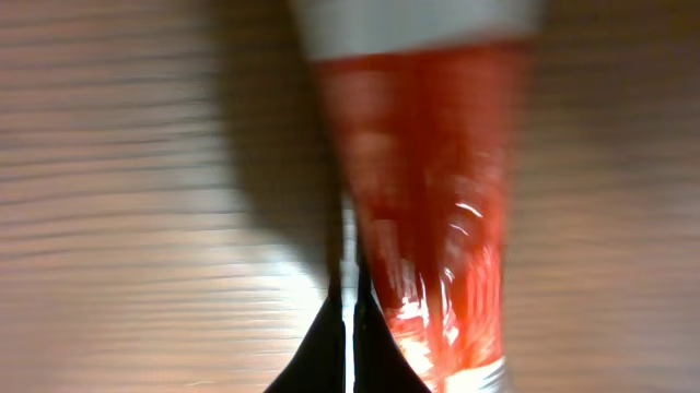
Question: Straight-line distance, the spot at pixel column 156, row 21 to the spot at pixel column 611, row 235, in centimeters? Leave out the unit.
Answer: 10.4

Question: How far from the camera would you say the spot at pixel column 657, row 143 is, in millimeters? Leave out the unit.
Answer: 69

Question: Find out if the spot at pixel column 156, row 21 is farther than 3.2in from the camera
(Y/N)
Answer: N

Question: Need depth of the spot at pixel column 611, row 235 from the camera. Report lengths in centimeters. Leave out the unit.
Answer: 8.0

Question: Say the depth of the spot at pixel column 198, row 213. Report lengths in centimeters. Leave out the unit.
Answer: 8.3

